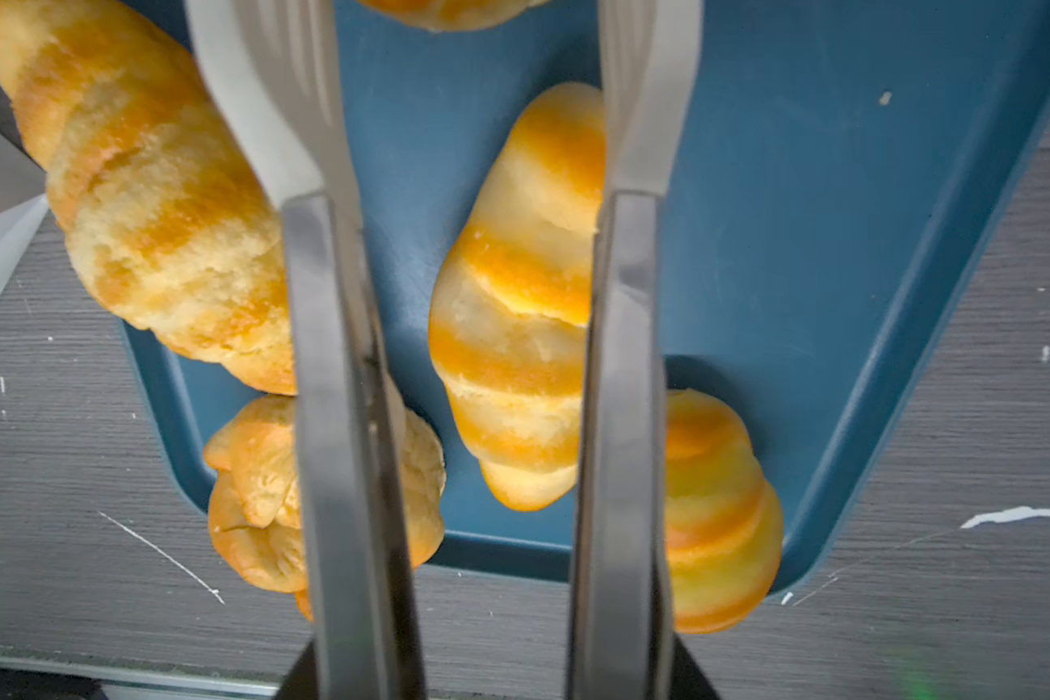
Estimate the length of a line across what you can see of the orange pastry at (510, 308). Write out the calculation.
True size ≈ 11.6 cm
Opposite edges: (493, 492), (529, 105)
Apparent size = √((529 - 493)² + (492 - 105)²) = 389 px
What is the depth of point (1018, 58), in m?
0.136
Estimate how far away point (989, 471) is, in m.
0.200
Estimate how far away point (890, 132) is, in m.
0.147
